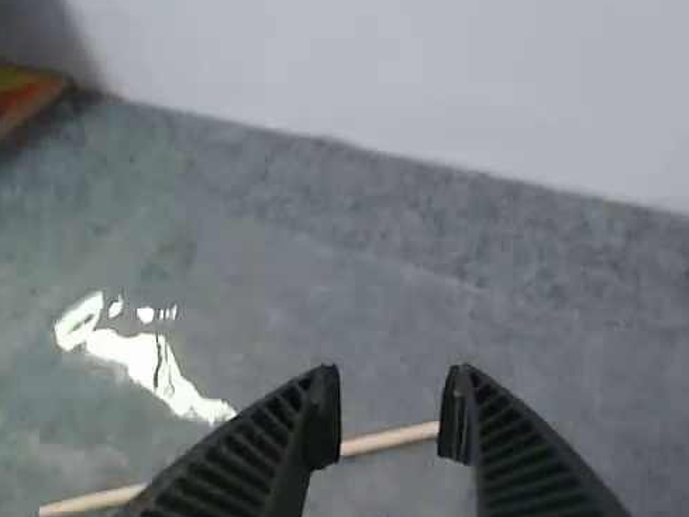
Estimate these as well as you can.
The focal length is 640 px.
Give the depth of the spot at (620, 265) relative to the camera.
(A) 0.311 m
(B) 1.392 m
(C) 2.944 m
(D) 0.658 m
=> (A) 0.311 m
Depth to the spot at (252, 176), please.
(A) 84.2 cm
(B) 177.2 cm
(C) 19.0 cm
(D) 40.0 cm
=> (D) 40.0 cm
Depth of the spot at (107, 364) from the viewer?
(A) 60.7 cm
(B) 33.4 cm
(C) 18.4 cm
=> (B) 33.4 cm
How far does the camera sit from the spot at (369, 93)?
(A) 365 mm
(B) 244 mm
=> (A) 365 mm
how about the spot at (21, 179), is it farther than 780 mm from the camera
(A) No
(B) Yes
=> (A) No
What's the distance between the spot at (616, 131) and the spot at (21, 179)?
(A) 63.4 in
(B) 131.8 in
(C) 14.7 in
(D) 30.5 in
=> (C) 14.7 in
